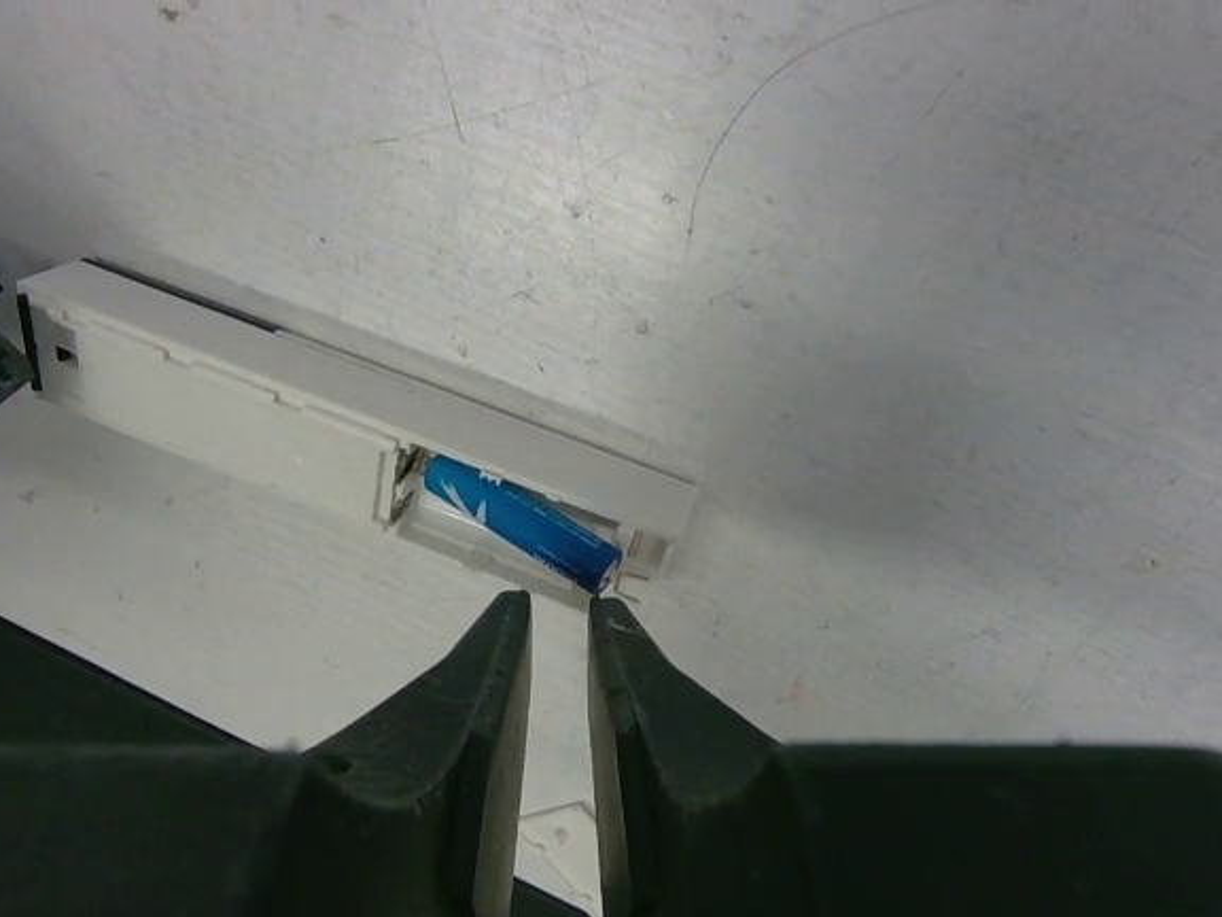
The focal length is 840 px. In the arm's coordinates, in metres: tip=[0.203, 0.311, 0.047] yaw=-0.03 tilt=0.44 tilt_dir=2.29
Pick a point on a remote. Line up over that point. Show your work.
Remote: pixel (219, 383)
Where the gripper would land: (581, 564)
Error right in the image: about -0.079 m
Error up in the image: about 0.026 m
Image right, in the arm's axes = (cos(yaw), sin(yaw)) = (cos(-0.03), sin(-0.03)) = (1.000, -0.030)
Image up, in the arm's axes = (-sin(yaw), cos(yaw)) = (0.030, 1.000)
Move = error right * image right + error up * image up = -0.079 * (1.000, -0.030) + 0.026 * (0.030, 1.000) = (-0.078, 0.028) m
Target = tip + move = (0.203, 0.311) + (-0.078, 0.028) = (0.125, 0.339) m
Length of the move = sqrt((-0.078)^2 + 0.028^2) = 0.083 m
Already lined up (within 0.02 m)? 0.083 >= 0.02, so no
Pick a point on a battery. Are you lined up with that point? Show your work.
Battery: pixel (518, 525)
Where the gripper would land: (581, 564)
Error right in the image: about -0.013 m
Error up in the image: about 0.006 m
Image right, in the arm's axes = (cos(yaw), sin(yaw)) = (cos(-0.03), sin(-0.03)) = (1.000, -0.030)
Image up, in the arm's axes = (-sin(yaw), cos(yaw)) = (0.030, 1.000)
Move = error right * image right + error up * image up = -0.013 * (1.000, -0.030) + 0.006 * (0.030, 1.000) = (-0.013, 0.006) m
Target = tip + move = (0.203, 0.311) + (-0.013, 0.006) = (0.190, 0.317) m
Length of the move = sqrt((-0.013)^2 + 0.006^2) = 0.014 m
Lined up (within 0.02 m)? 0.014 < 0.02, so yes
